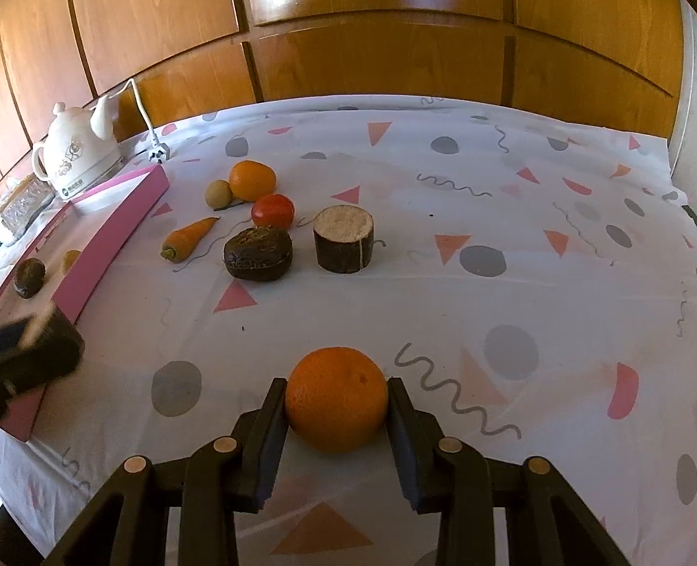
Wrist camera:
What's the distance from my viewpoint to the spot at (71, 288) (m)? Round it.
Roughly 0.15 meters from the viewpoint.
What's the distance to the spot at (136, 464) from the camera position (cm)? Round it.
6 centimeters from the camera.
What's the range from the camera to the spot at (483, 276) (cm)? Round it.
Around 17 centimeters.
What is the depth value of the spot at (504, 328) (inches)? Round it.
It's 6 inches away.
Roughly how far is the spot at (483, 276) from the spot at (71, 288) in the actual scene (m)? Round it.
I'd say 0.28 meters.
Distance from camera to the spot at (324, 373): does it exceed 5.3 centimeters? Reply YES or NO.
YES
